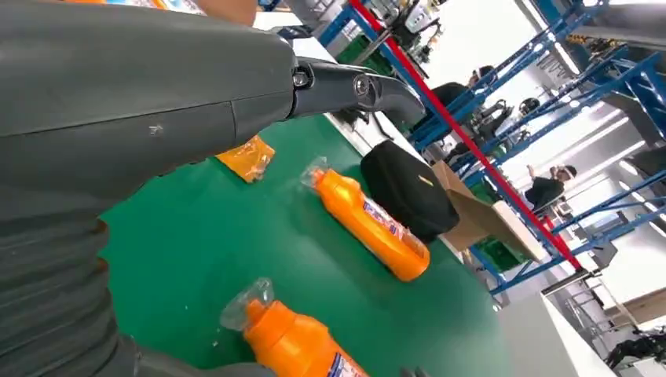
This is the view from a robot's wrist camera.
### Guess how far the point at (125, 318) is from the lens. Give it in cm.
Depth: 29.3 cm.

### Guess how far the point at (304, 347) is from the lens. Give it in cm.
Depth: 32.3 cm.

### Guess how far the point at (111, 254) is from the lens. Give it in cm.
Depth: 32.0 cm.

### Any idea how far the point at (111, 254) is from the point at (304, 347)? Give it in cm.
That's roughly 20.6 cm.

